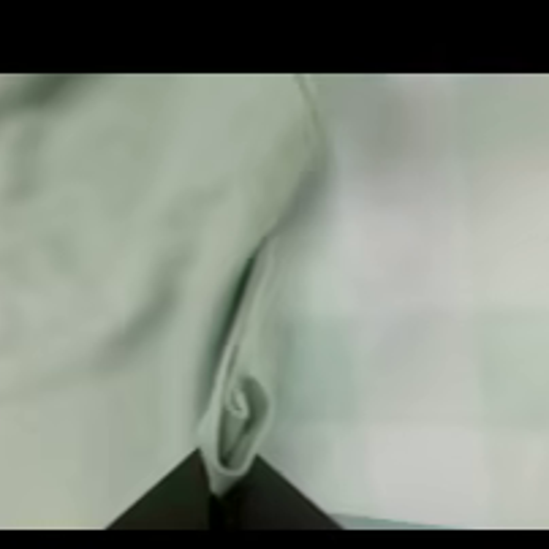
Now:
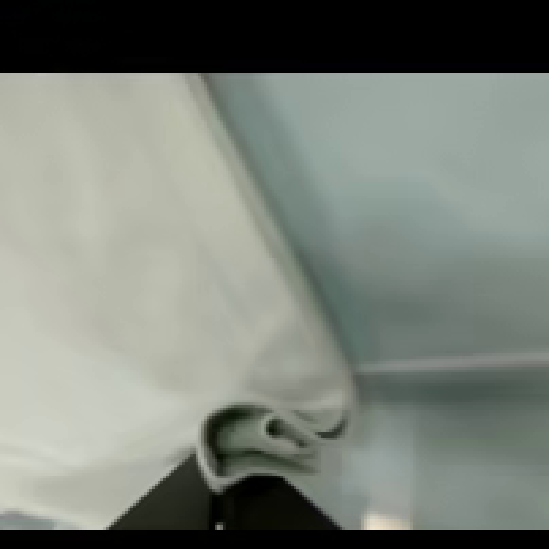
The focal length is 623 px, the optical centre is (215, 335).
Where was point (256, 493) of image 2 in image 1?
on the gripper
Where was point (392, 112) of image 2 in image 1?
out of view
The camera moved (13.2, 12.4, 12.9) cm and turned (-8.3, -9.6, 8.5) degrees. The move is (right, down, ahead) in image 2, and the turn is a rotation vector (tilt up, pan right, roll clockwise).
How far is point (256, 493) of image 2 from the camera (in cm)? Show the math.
In image 1: it moves with the camera, so can't triangulate
Depth by eye ≈ 15.1 cm
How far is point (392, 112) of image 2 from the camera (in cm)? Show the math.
In image 1: out of view, so can't triangulate
Depth by eye ≈ 11.1 cm
